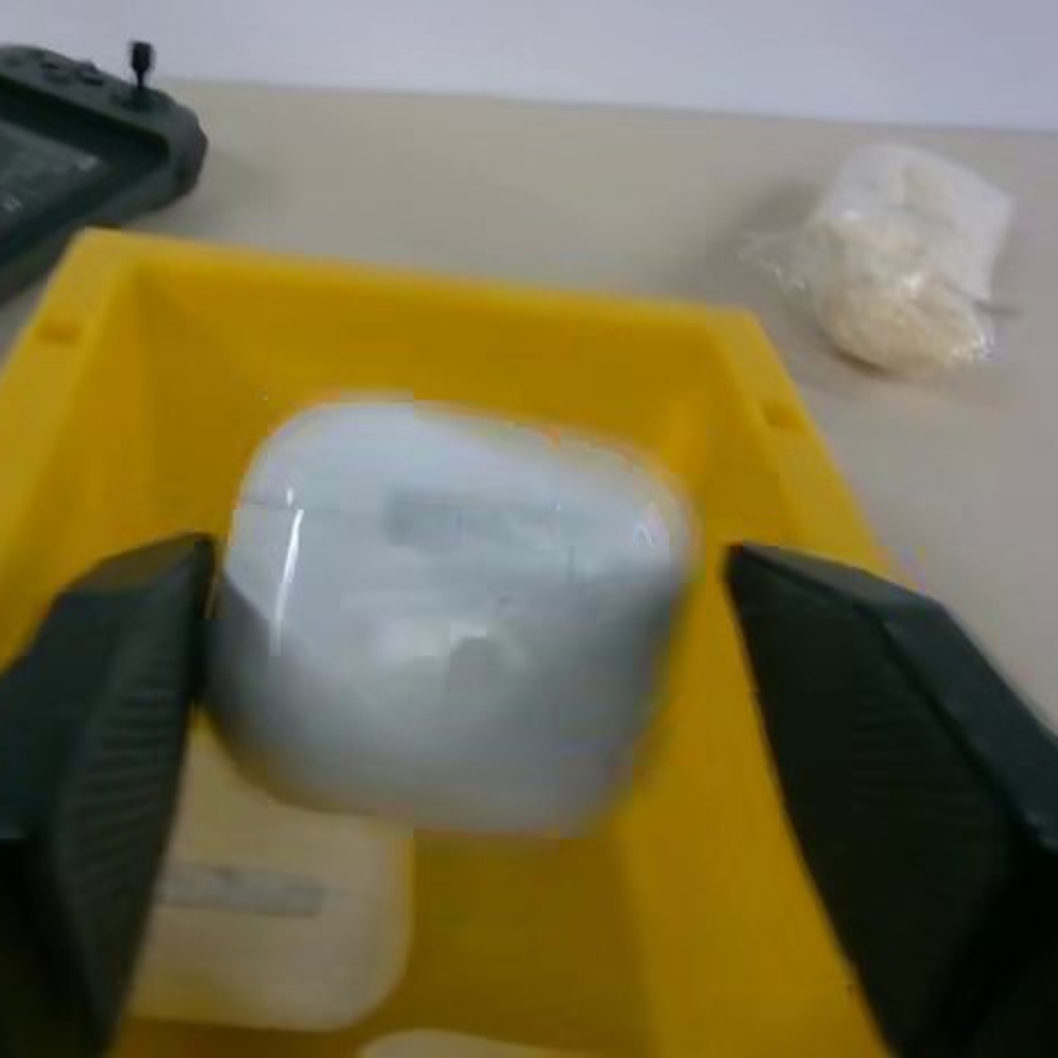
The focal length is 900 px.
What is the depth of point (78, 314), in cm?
14.5
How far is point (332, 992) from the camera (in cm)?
12.2
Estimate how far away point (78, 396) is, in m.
0.135
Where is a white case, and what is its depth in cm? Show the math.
Location: (451, 611)
Edge pixels: (223, 568), (661, 670)
Apparent span = sqrt((661 - 223)^2 + (670 - 568)^2) = 450 px
Real span ≈ 4.7 cm
Distance from the camera = focal length * real span / apparent span = 900 * 4.7 / 450 = 9.4 cm
